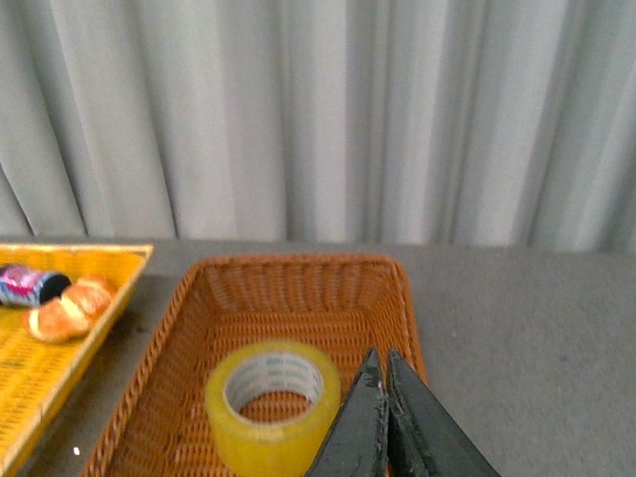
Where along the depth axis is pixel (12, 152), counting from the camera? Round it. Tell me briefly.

Pixel (12, 152) sits about 0.66 m away.

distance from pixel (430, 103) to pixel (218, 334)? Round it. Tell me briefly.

Roughly 0.40 m in a straight line.

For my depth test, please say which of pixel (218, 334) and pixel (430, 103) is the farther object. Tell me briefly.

Pixel (430, 103).

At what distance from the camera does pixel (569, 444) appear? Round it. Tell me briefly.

Estimated at 0.39 m.

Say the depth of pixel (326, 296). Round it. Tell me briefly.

Around 0.55 m.

